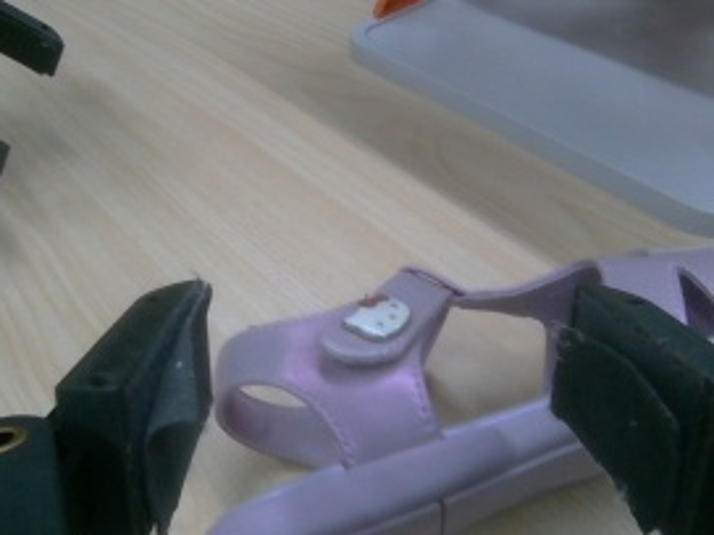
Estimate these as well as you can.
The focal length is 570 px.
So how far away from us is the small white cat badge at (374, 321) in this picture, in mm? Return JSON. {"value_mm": 134}
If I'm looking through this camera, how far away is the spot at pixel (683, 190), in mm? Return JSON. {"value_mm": 247}
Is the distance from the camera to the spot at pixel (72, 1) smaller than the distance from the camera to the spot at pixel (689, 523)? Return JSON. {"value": false}
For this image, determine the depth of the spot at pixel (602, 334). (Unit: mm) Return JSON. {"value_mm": 88}
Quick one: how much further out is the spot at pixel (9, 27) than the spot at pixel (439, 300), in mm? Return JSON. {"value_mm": 114}
